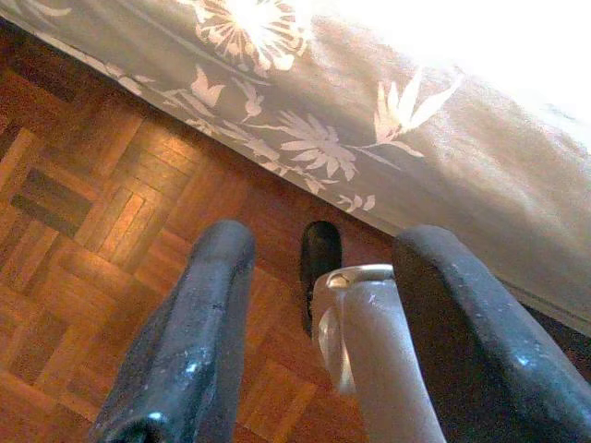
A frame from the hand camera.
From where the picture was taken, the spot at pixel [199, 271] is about 74mm away.
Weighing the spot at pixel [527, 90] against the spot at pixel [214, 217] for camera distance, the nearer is the spot at pixel [527, 90].
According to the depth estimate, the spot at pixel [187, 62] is 302mm from the camera.
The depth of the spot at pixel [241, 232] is 94mm.
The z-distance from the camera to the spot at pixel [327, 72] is 252mm.
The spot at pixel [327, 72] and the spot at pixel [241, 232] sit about 193mm from each other.
